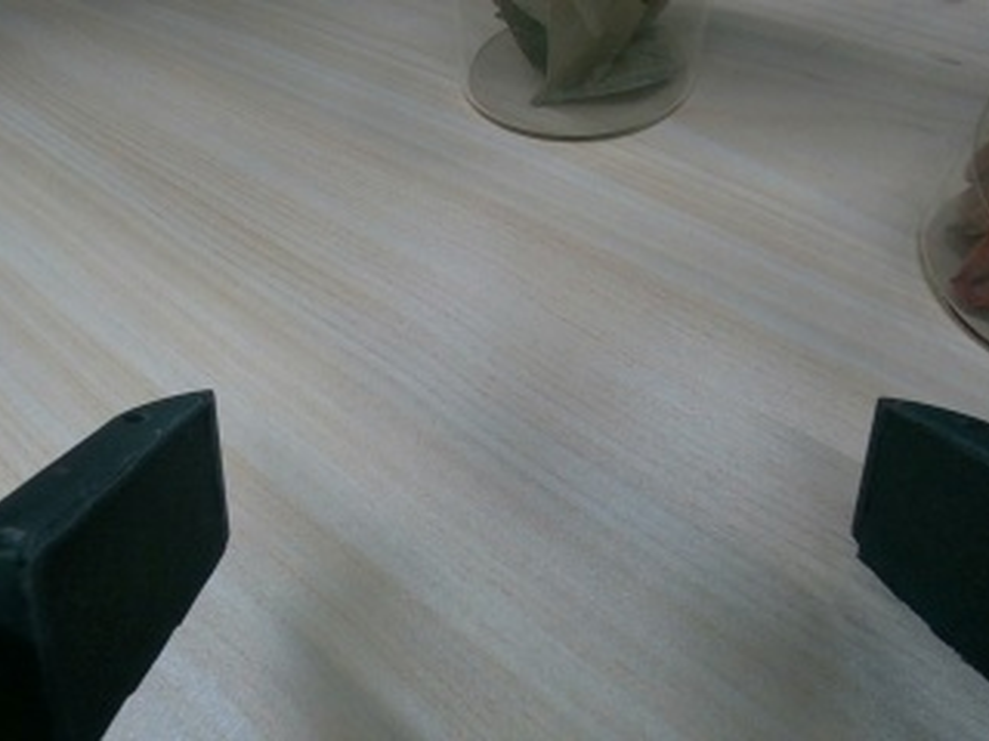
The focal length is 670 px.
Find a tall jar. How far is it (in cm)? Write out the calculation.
Pixel: (576, 66)
Opposite edges: (462, 69), (693, 69)
Apparent span = 693 − 462 = 231 px
Real span ≈ 5.9 cm
Distance from the camera = focal length × real span / apparent span = 670 × 5.9 / 231 = 17.1 cm
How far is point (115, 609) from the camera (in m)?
0.060
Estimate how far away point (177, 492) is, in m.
0.069
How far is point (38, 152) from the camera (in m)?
0.186
